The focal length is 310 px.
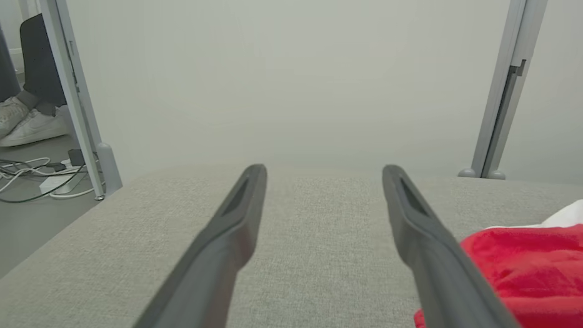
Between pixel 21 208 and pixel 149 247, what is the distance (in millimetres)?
1164

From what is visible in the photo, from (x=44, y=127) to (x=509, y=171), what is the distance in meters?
1.963

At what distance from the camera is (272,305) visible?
0.827 feet

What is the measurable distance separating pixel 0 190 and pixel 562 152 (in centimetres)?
185.5

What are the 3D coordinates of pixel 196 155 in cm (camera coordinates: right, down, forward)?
(-25.5, -2.4, 87.4)

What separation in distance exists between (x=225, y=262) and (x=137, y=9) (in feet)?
2.702

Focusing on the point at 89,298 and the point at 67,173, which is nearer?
the point at 89,298

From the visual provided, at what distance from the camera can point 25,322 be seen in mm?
263

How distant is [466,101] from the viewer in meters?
0.640

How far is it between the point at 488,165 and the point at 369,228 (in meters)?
0.557

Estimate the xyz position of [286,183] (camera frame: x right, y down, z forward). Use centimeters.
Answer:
(-0.6, 2.7, 43.3)

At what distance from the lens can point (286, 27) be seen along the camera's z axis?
665mm

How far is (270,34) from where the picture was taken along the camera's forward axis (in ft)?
2.228

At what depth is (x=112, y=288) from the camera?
0.286 m

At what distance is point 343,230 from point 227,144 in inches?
22.44

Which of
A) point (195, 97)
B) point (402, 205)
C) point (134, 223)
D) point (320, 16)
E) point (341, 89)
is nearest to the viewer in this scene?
point (402, 205)

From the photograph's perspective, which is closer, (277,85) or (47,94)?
(277,85)

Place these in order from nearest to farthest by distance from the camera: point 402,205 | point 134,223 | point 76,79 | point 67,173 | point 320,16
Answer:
point 402,205
point 134,223
point 320,16
point 76,79
point 67,173

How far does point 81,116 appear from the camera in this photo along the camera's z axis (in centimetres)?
96.3

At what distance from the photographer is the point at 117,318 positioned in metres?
0.257

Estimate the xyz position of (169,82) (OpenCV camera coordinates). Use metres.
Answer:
(-0.299, -0.202, 0.792)

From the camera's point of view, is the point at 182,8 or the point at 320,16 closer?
the point at 320,16

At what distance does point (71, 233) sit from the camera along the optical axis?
37.5 centimetres
